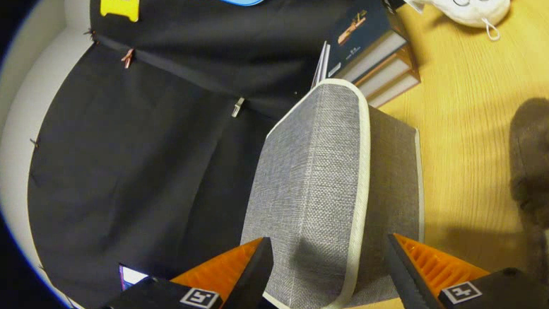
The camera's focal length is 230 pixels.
which is nearer, the surface at (333, 274) or the surface at (183, 43) Answer: surface at (333, 274)
Say the depth of the surface at (492, 5). I need it in cm. Answer: 13.7
Could you tell me how far apart the surface at (492, 5) and the surface at (491, 112) really are (cm)? Answer: 19.1
which is nearer, the surface at (491, 112) or the surface at (285, 30) Answer: surface at (491, 112)
What is the distance between the surface at (285, 30) and the surface at (321, 286), measured point to point (cm)? Answer: 86.0
